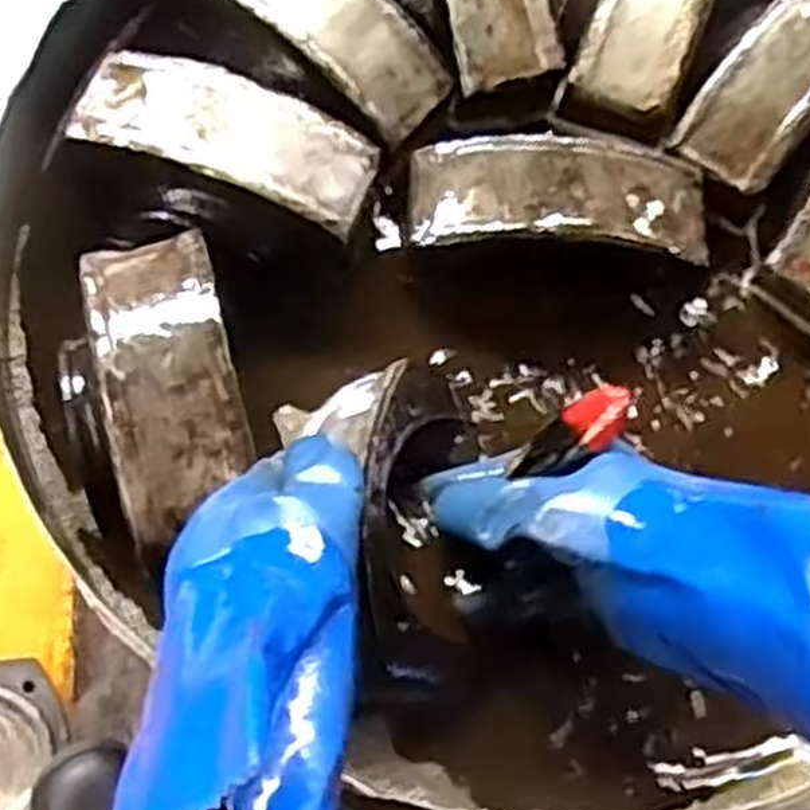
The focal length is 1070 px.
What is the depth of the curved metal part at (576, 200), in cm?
57.3
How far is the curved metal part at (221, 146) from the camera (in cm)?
56.7
